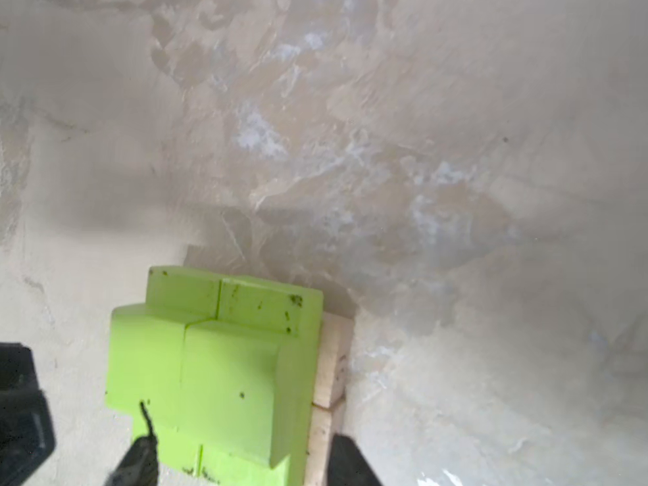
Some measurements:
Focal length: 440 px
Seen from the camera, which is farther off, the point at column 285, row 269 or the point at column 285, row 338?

the point at column 285, row 269

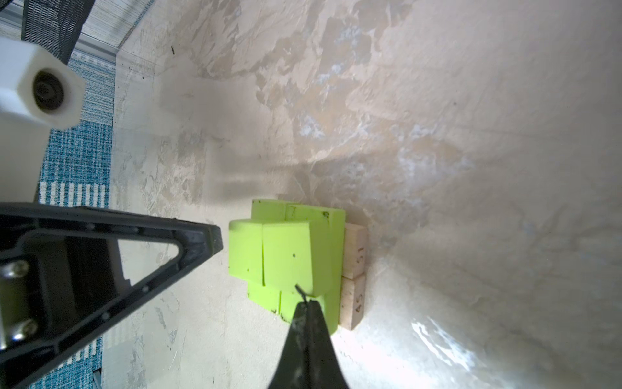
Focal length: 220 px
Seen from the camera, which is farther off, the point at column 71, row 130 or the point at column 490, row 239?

the point at column 71, row 130

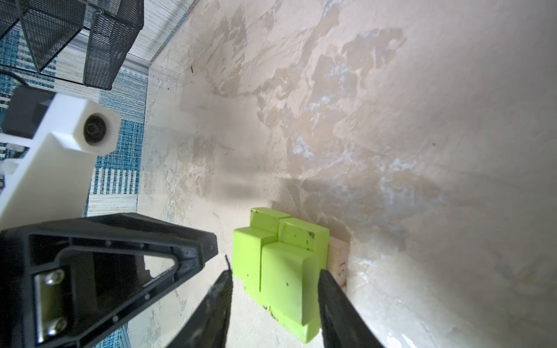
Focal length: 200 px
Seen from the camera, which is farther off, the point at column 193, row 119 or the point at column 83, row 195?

the point at column 193, row 119

